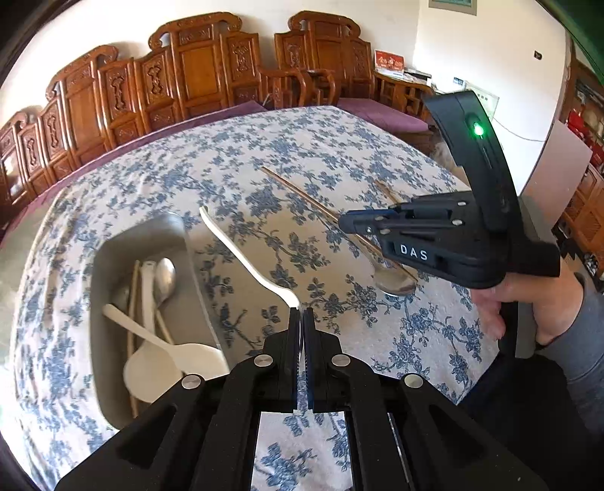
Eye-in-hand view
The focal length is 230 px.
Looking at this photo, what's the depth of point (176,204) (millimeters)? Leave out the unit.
324
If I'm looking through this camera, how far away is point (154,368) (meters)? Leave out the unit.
0.151
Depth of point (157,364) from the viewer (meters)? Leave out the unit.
0.156
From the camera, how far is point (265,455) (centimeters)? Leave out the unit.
13.4
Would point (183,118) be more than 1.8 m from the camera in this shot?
no
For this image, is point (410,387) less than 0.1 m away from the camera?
yes
